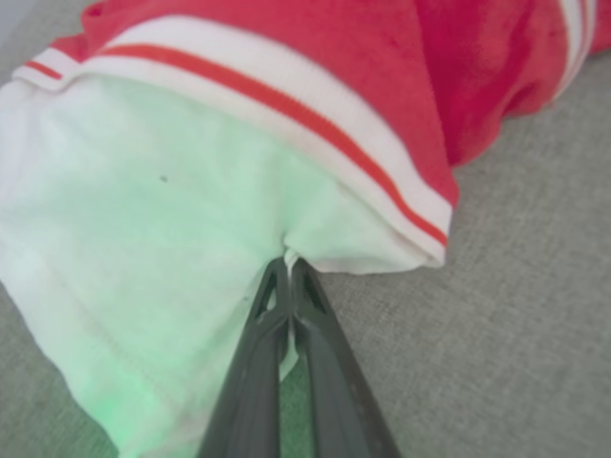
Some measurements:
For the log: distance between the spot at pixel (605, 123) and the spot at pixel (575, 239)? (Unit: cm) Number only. 4.4
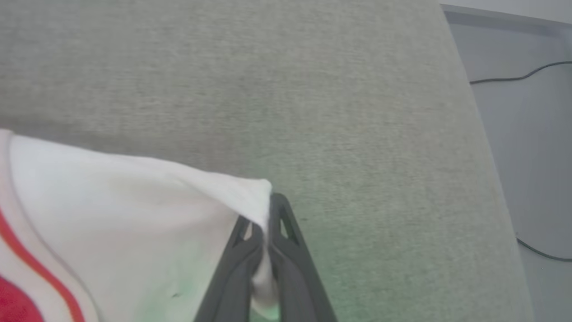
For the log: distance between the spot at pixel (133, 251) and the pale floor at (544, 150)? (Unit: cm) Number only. 98.8
